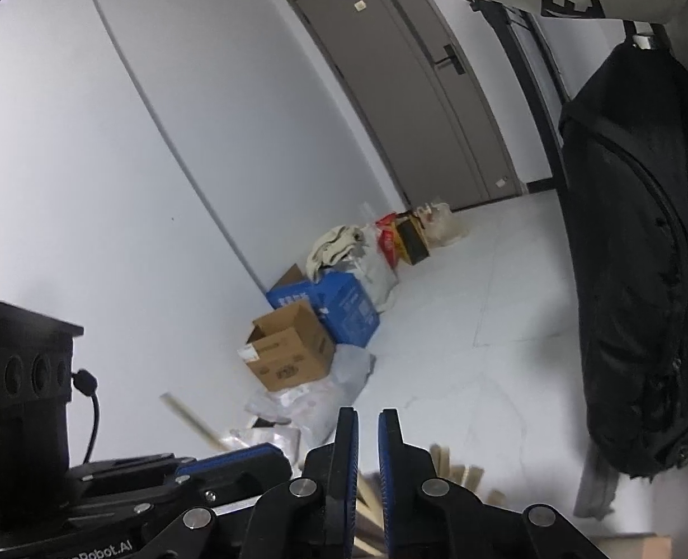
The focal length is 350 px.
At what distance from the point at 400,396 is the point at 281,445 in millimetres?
420

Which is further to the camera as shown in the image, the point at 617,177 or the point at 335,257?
the point at 335,257

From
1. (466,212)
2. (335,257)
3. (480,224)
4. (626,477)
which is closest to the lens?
(626,477)

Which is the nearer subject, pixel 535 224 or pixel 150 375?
pixel 150 375

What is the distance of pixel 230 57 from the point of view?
146.5 centimetres

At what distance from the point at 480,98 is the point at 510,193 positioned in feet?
2.19

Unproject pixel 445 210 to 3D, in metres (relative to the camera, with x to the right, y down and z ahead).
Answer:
(0.558, -0.396, 1.843)

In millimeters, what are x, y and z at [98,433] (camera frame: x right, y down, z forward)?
(-729, 409, 737)

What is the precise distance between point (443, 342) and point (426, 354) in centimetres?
7.7

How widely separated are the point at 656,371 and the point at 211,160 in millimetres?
1475

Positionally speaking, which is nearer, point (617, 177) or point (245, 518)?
point (245, 518)

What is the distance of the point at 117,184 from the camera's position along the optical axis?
95.4 centimetres

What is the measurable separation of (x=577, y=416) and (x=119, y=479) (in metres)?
0.87

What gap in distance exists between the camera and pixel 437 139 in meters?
2.09

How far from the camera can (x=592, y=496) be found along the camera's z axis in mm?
444

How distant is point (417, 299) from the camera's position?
1.49 m

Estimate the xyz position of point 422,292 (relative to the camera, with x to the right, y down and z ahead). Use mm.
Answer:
(351, 57, 1527)

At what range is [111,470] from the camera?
13.8 cm

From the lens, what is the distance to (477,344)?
105.5cm

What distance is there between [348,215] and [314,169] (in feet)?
1.12

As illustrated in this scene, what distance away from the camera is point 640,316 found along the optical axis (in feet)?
0.56

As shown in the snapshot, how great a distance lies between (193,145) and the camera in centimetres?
123.0

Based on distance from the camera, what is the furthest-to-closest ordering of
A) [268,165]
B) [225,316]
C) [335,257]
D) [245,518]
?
[268,165] → [335,257] → [225,316] → [245,518]
